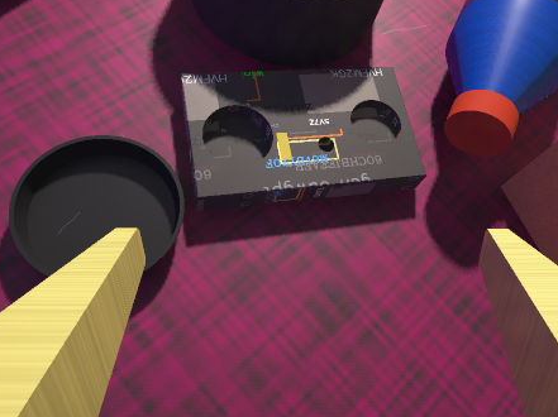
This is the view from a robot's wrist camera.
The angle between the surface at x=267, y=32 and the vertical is 0 degrees.
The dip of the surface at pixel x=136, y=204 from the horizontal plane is 0 degrees.
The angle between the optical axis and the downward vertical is 24 degrees.
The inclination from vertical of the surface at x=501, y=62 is 58 degrees.
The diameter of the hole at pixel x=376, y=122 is 1 inch.
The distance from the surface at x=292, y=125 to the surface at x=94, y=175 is 3 inches.
